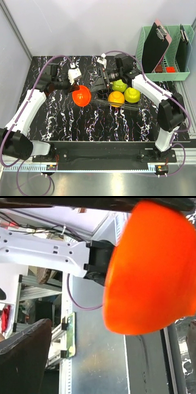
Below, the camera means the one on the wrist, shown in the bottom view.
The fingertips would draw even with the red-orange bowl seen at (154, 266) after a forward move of 24 mm.
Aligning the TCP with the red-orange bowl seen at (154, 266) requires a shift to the right.
